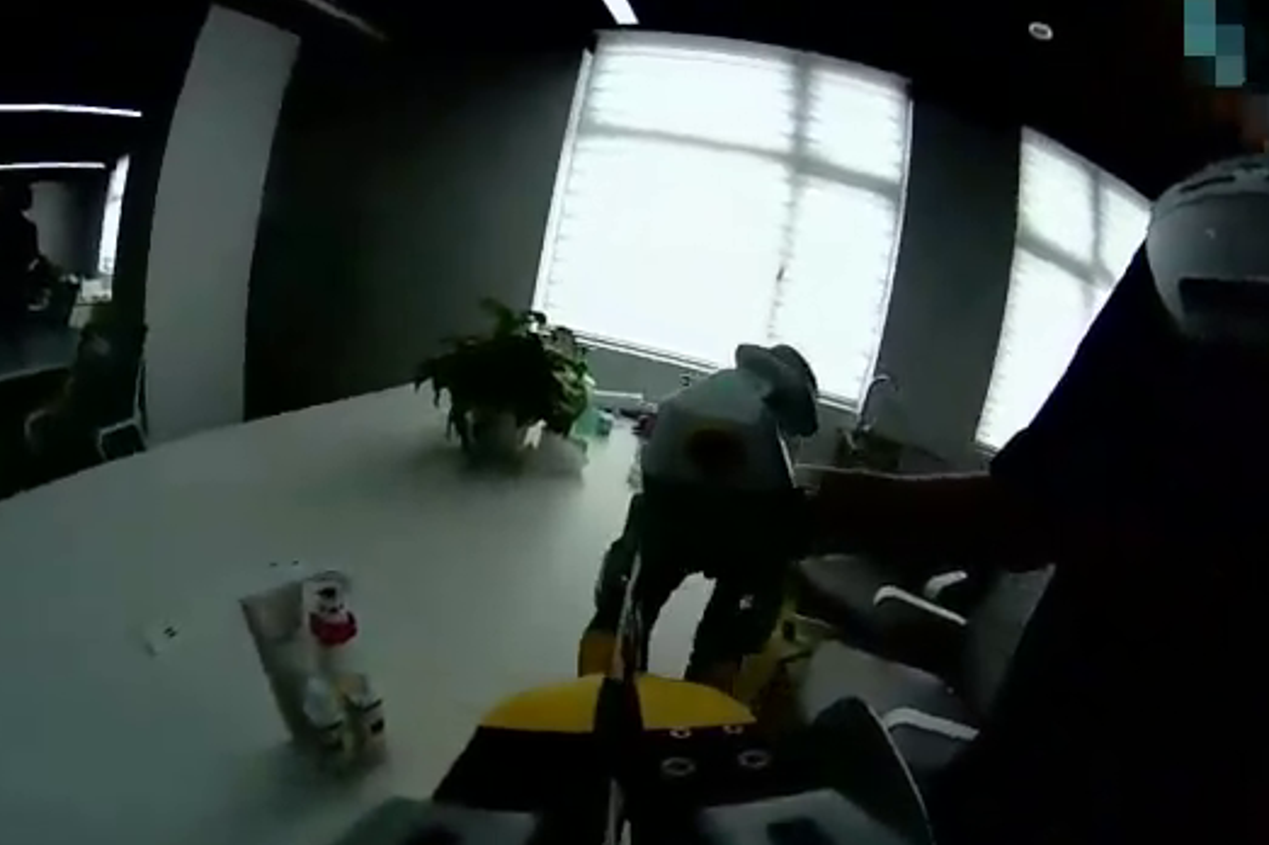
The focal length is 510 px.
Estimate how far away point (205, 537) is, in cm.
61.6
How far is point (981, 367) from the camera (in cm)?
197.1
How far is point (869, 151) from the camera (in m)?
1.959
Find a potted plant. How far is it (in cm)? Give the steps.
Location: (515, 377)
Edge pixels: (463, 336), (561, 434)
Span in pixels = √((561 - 463)² + (434 - 336)²) = 139 px
Physical span ≈ 31.9 cm
Depth = focal length · physical span / span in pixels = 510 · 31.9 / 139 = 117.0 cm
